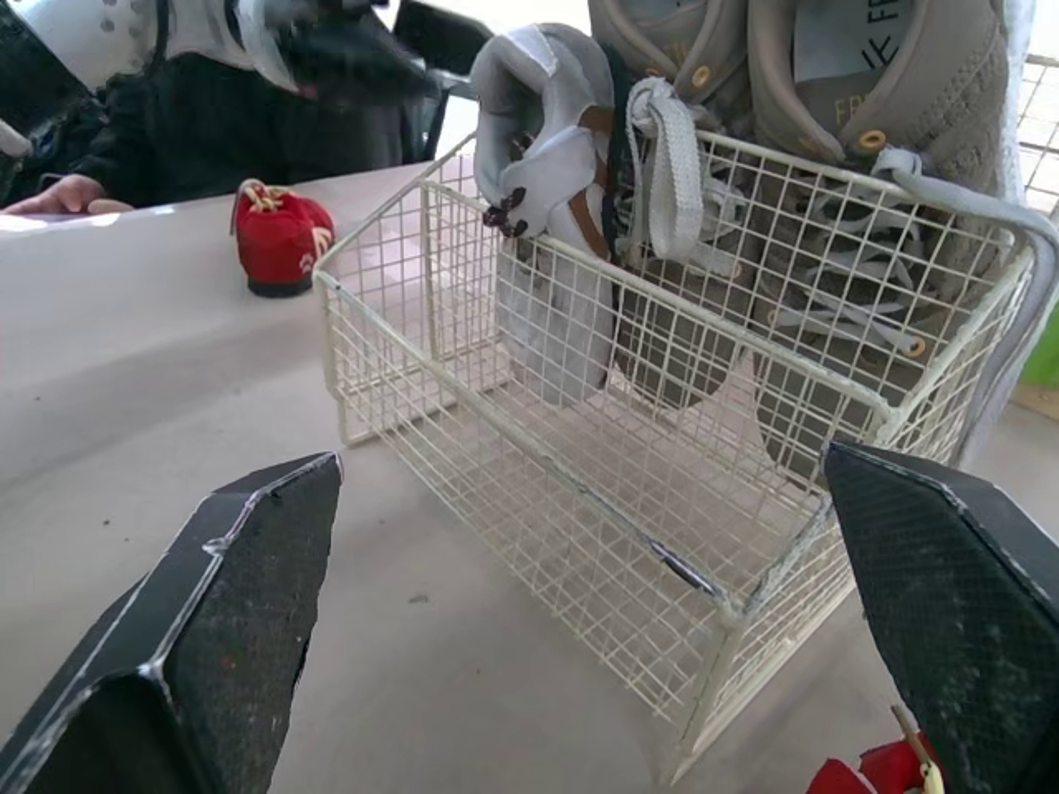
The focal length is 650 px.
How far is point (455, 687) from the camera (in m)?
0.258
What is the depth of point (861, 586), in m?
0.090
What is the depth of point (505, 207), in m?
0.267
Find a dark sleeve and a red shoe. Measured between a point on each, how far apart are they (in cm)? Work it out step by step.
Dark sleeve: pixel (119, 161), depth ≈ 87.0 cm
Red shoe: pixel (285, 230), depth ≈ 49.4 cm
Offset in the image plane ≈ 41.6 cm
Depth offset = 87.0 - 49.4 = 37.6 cm
Distance = √(offset in the image plane² + depth offset²) = √(41.6² + 37.6²) = 56.1 cm
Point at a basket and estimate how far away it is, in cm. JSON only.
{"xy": [652, 475], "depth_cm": 36.7}
